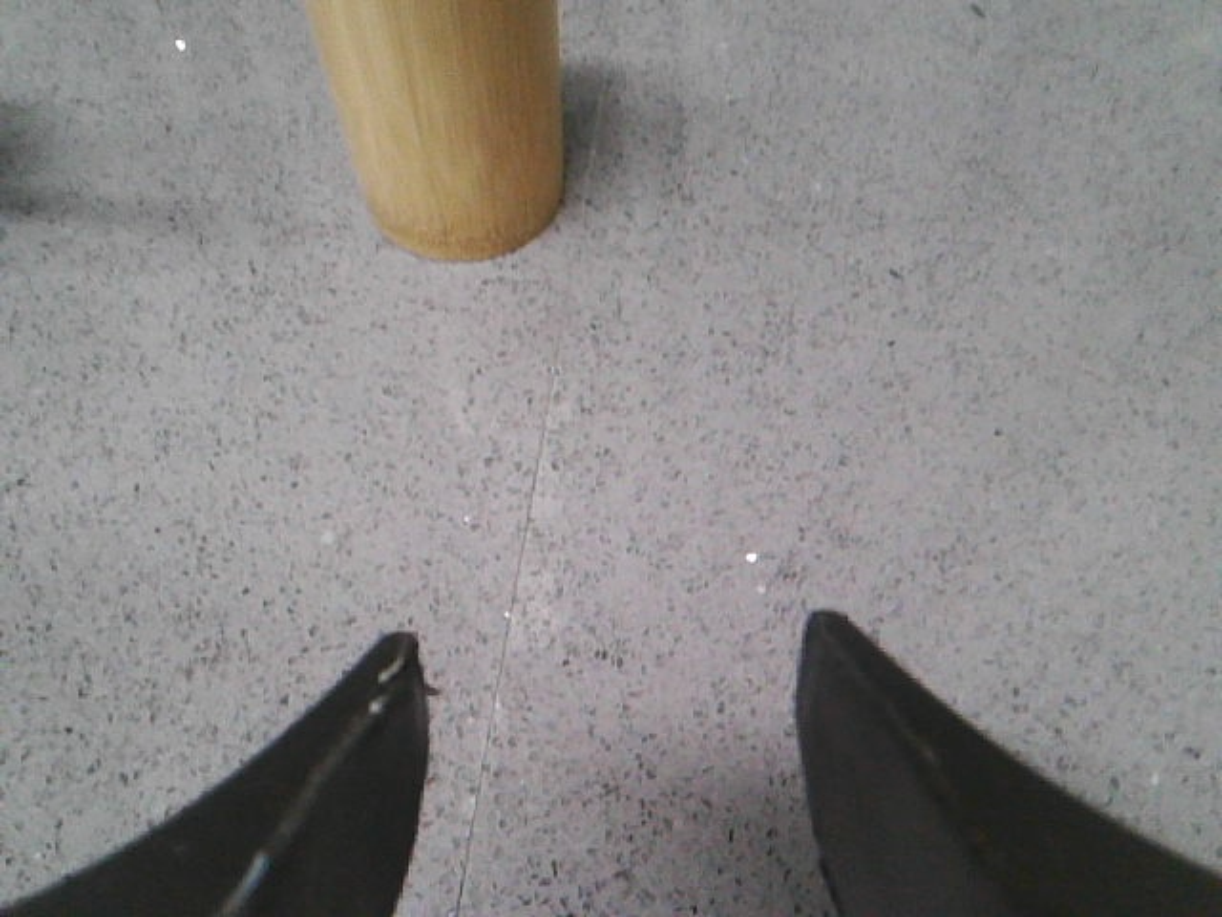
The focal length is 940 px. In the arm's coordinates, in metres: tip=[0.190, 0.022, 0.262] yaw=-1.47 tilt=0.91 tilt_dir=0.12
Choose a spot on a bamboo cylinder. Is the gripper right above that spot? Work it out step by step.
Bamboo cylinder: at (440, 119)
Spot straight below the gripper: (645, 870)
Error right in the image ≈ -0.056 m
Error up in the image ≈ 0.208 m
Image right, in the arm's axes = (cos(yaw), sin(yaw)) = (cos(-1.47), sin(-1.47)) = (0.101, -0.995)
Image up, in the arm's axes = (-sin(yaw), cos(yaw)) = (0.995, 0.101)
Move = error right * image right + error up * image up = -0.056 * (0.101, -0.995) + 0.208 * (0.995, 0.101) = (0.201, 0.077) m
Target = tip + move = (0.190, 0.022) + (0.201, 0.077) = (0.391, 0.099) m
Distance to move = sqrt(0.201^2 + 0.077^2) = 0.215 m
Lined up (within 0.02 m)? 0.215 >= 0.02, so no
